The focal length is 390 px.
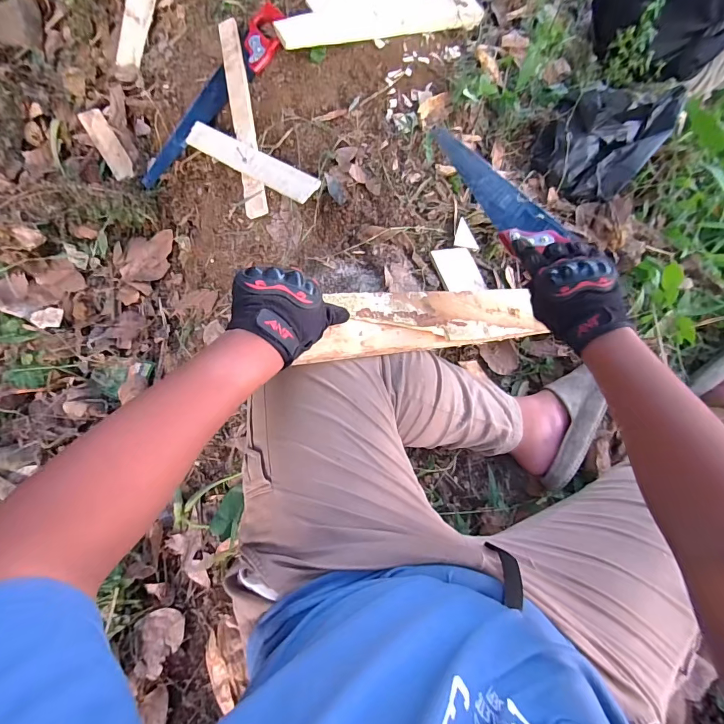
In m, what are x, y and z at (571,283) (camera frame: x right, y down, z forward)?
(0.256, -0.096, 0.482)

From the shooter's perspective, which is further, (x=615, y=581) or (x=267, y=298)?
(x=615, y=581)

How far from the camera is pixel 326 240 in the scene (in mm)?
763

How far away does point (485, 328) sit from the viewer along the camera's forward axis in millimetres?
633

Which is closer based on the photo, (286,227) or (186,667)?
(186,667)

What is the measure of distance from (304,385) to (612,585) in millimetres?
453

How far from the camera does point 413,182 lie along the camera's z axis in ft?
2.70

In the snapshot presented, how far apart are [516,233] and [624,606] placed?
51.2cm

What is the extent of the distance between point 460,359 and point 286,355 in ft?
1.43

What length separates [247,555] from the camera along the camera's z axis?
0.46 m

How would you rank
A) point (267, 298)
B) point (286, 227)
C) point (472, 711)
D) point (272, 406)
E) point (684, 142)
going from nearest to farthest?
point (472, 711), point (267, 298), point (272, 406), point (286, 227), point (684, 142)

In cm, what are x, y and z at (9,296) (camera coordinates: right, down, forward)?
(-77.8, -14.4, 87.0)

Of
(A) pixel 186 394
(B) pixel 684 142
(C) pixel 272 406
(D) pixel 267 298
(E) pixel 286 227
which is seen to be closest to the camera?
(A) pixel 186 394

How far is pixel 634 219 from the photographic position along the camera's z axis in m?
0.91

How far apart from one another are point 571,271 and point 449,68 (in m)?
0.70

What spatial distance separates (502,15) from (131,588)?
63.99 inches

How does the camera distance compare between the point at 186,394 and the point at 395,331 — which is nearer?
the point at 186,394

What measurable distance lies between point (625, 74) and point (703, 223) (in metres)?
0.49

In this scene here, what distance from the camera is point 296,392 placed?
1.554ft

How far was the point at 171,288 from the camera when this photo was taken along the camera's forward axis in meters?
0.86

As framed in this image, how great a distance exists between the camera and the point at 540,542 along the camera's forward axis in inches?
21.41

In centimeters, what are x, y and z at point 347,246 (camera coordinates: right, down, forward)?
(-2.7, -22.4, 76.4)

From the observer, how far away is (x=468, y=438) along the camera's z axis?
607mm
